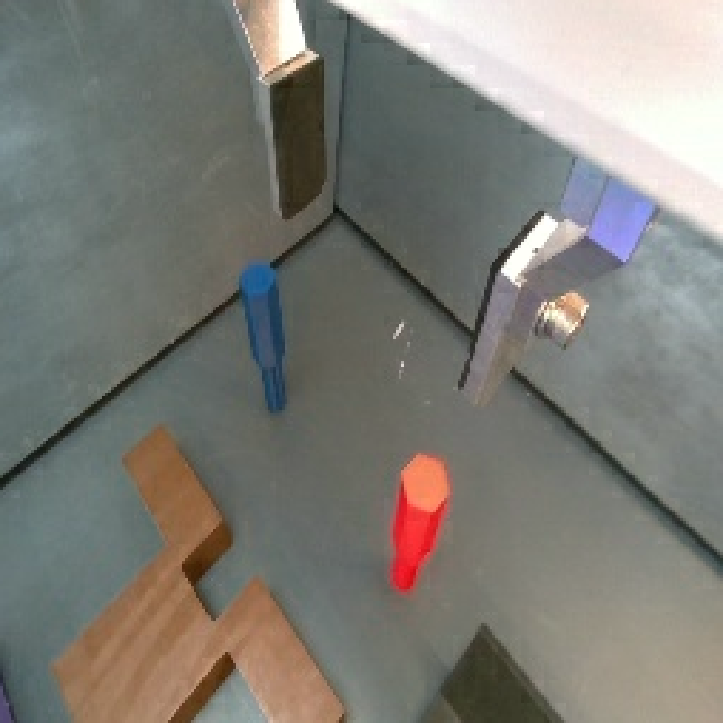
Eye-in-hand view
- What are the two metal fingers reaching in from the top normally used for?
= Gripping and picking up objects.
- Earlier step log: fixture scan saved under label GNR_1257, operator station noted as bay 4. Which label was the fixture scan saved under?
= GNR_1257
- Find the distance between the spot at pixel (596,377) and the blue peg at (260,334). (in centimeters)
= 24.0
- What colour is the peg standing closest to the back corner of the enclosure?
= The peg nearest the back corner is blue.
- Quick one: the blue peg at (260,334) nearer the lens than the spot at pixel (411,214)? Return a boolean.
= True
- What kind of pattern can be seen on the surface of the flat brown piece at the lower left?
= It has a streaky wood-grain pattern.
